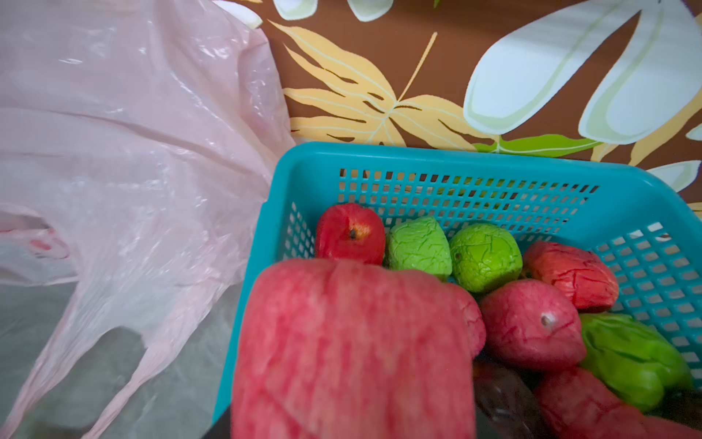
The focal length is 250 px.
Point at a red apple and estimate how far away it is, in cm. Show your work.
Pixel: (349, 226)
Endpoints: (316, 228), (385, 236)
Span in pixels = √((385 - 316)² + (236 - 228)²) = 69 px
Physical span ≈ 6.0 cm
Distance = focal length × physical span / span in pixels = 250 × 6.0 / 69 = 21.7 cm
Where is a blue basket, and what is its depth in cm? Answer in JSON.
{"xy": [608, 209], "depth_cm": 24.6}
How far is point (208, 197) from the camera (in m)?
0.178
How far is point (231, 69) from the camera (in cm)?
20.1
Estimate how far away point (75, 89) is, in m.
0.179
